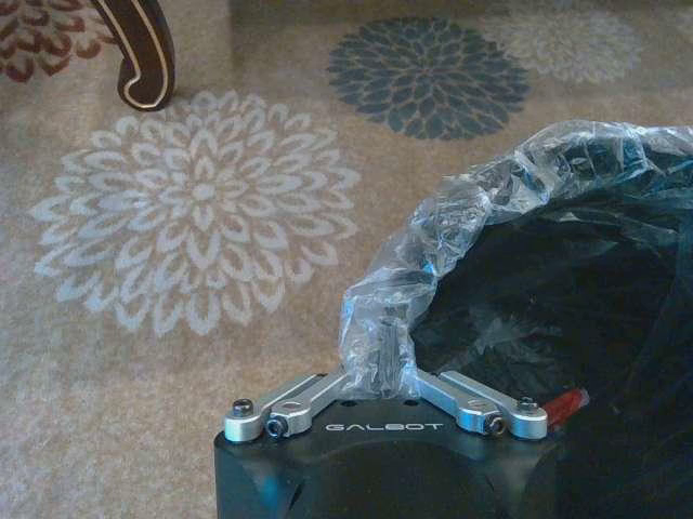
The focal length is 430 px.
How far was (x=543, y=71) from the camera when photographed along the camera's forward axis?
0.827 metres

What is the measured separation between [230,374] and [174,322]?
98mm

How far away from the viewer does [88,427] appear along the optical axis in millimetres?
449

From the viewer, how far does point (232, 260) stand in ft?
1.858

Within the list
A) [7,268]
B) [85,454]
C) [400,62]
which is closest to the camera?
[85,454]

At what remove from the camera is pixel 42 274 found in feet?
1.767

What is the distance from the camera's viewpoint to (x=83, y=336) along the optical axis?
1.638 ft

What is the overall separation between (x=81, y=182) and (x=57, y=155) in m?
0.074

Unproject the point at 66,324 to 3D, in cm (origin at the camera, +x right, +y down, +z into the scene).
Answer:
(-33.7, 7.1, 50.6)

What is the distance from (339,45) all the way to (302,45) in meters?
0.072

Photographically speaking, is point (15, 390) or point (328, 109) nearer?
point (15, 390)

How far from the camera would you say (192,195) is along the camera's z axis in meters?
0.619

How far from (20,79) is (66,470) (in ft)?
2.185

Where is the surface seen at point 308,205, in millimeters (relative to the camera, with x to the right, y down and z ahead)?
(-59, -87, 621)

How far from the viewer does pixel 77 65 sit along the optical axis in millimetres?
754

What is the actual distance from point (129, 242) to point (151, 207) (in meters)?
0.063

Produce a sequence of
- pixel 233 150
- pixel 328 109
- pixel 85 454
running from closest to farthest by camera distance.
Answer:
pixel 85 454, pixel 233 150, pixel 328 109

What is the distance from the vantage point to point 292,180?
0.646 m

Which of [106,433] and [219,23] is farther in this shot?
[219,23]

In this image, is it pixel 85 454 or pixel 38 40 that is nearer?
pixel 85 454

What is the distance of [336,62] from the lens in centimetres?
80.5

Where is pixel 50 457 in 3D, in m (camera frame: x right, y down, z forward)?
(-0.304, 0.197, 0.432)

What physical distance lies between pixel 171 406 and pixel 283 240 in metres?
0.247
